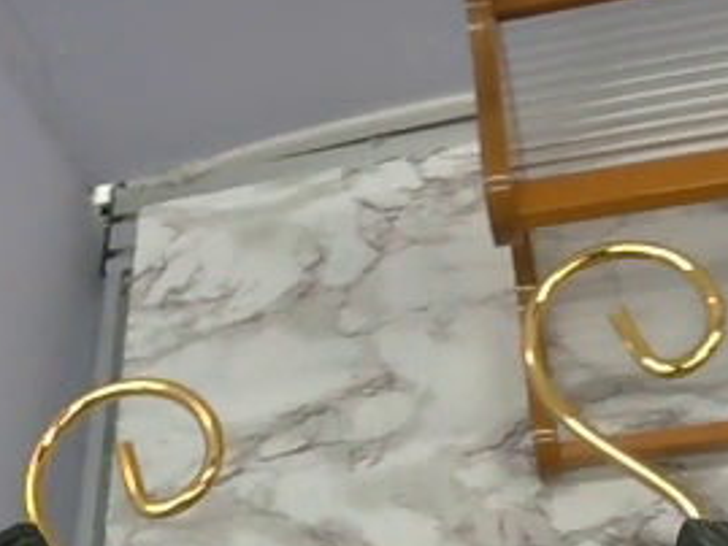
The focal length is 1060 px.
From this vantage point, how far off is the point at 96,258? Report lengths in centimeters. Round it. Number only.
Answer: 72
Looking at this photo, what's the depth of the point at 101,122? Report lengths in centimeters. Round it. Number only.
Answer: 72
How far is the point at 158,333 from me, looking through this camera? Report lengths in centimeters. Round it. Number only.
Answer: 64
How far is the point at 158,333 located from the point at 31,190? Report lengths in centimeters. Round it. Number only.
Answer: 12
